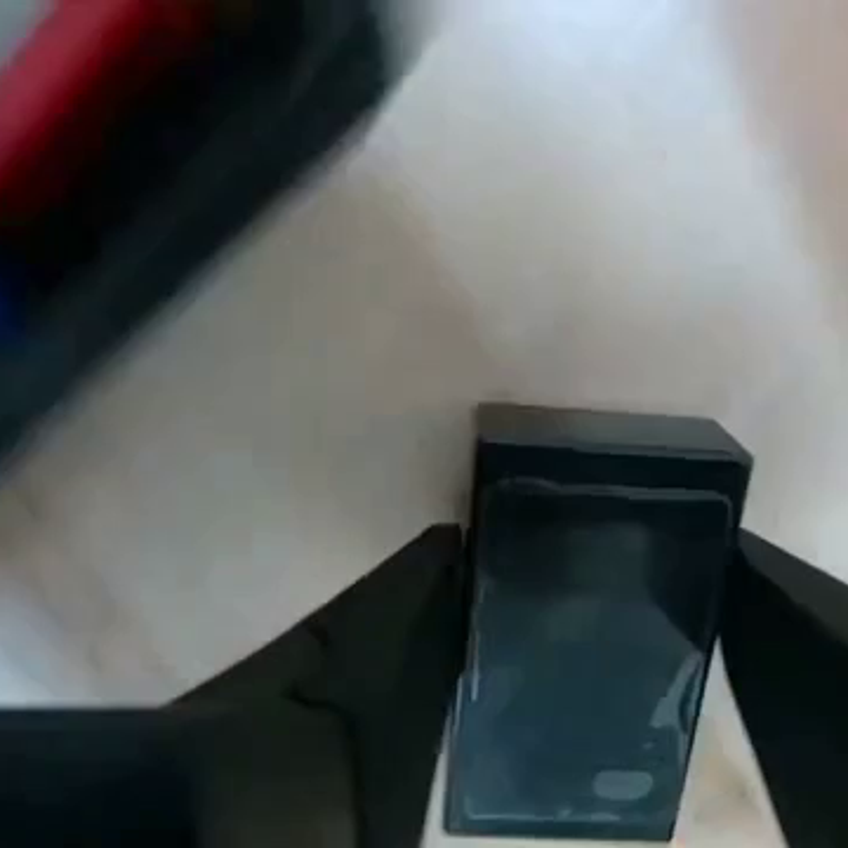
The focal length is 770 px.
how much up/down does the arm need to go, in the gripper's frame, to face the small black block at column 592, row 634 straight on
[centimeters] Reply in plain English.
From the hand camera's perspective, the small black block at column 592, row 634 is offset from the gripper centerline by 0.2 centimeters down.
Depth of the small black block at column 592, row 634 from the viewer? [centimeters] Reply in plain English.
The small black block at column 592, row 634 lies at roughly 9.5 centimeters from the camera.
